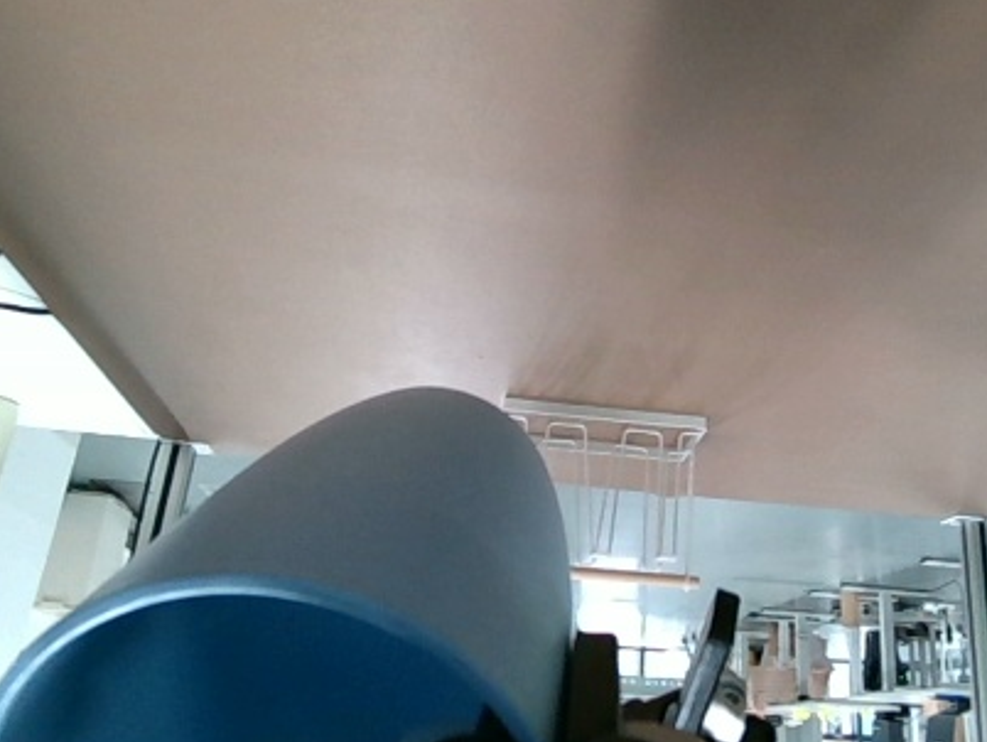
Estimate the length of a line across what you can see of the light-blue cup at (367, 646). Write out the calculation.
Physical size ~ 6.9 cm
Edges: (56, 624), (563, 661)
Apparent size = sqrt((563 - 56)**2 + (661 - 624)**2) = 508 px
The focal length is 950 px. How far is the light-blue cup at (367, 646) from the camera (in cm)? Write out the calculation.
Depth = focal length * physical size / apparent size = 950 * 6.9 / 508 = 12.9 cm
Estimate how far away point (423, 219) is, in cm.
69.5
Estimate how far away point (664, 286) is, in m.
0.781
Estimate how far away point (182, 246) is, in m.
0.755
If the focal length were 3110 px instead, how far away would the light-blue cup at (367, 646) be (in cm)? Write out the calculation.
Depth = focal length * physical size / apparent size = 3110 * 6.9 / 508 = 42.2 cm
